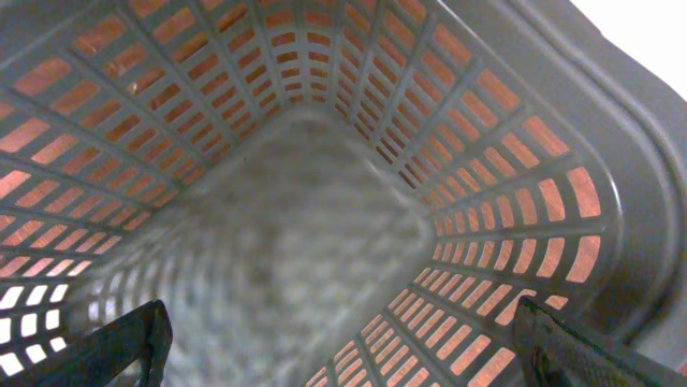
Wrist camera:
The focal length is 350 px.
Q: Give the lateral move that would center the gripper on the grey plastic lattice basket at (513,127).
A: 3.7 inches to the right or so.
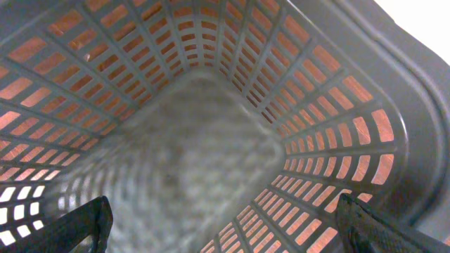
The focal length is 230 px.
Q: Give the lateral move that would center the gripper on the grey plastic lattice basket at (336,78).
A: 3.6 inches to the right or so.
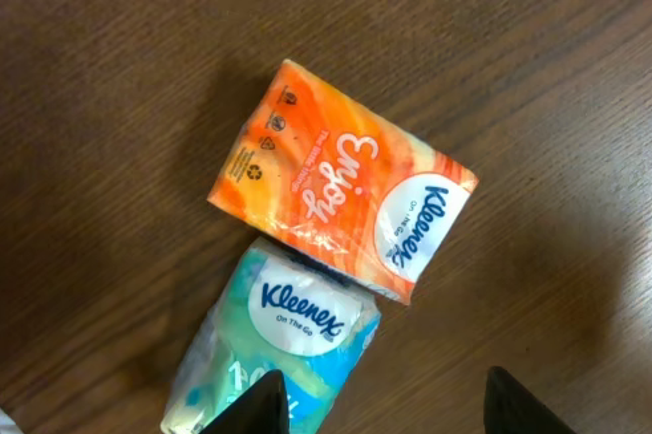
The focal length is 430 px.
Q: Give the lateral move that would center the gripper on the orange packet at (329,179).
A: 0.7 inches to the left or so.
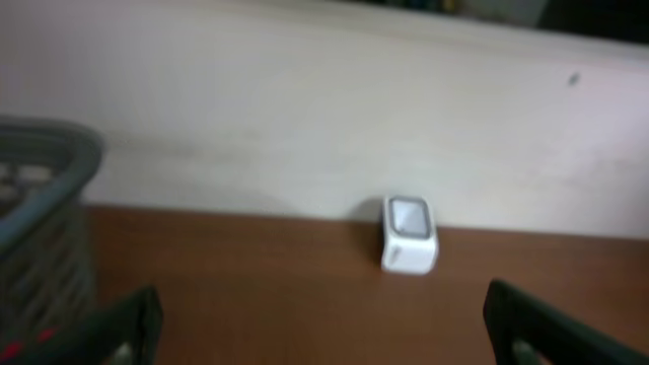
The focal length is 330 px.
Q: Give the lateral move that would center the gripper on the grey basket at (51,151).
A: 9.3 inches to the left or so.
